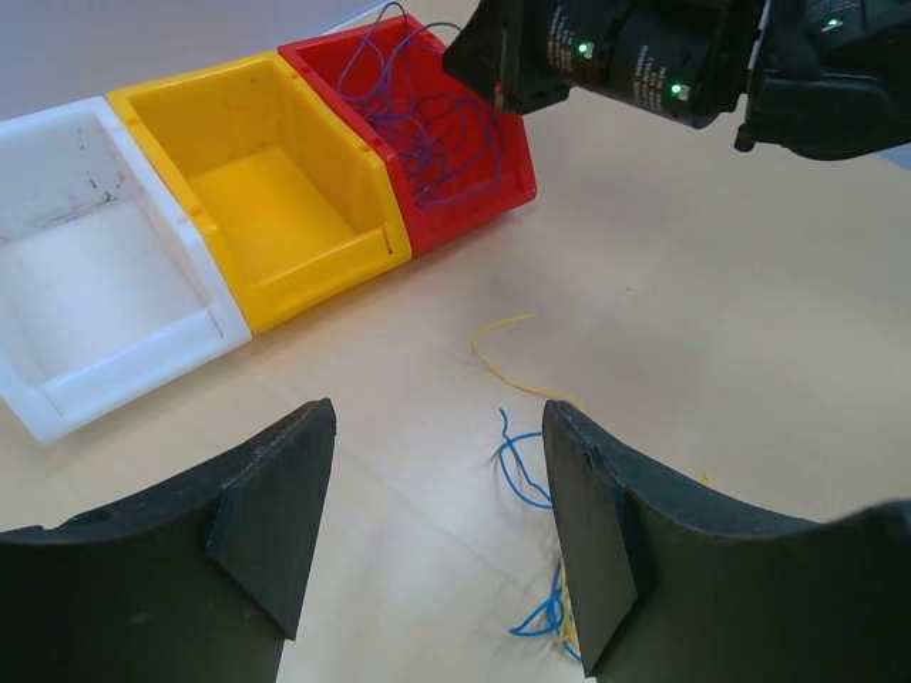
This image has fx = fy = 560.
To spot the white bin @ [118, 305] near the beginning of an edge-to-edge sweep of the photo, should the sweep begin at the right or left edge? -> left
If air were blown at the yellow bin @ [286, 192] from the photo's middle outward, which way would the yellow bin @ [286, 192] be pushed, right or left? -> left
